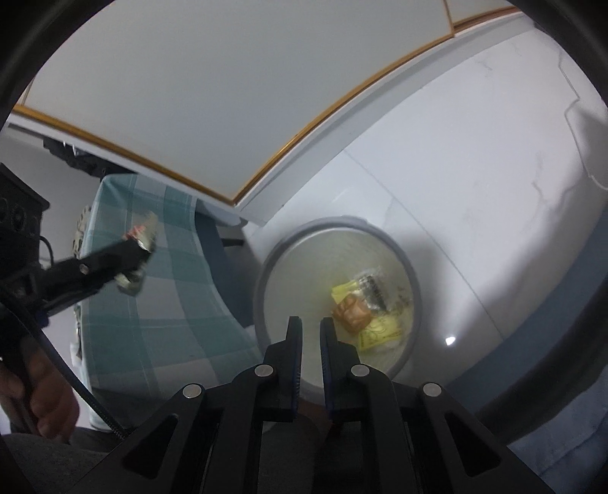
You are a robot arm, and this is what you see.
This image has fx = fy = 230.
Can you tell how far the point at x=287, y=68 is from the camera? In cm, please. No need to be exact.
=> Around 31 cm.
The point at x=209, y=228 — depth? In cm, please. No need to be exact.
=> Around 52 cm.
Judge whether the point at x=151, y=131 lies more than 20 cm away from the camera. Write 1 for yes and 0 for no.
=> 1
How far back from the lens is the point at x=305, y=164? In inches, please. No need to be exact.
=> Around 21 in.
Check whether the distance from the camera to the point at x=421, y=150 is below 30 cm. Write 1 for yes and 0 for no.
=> 0
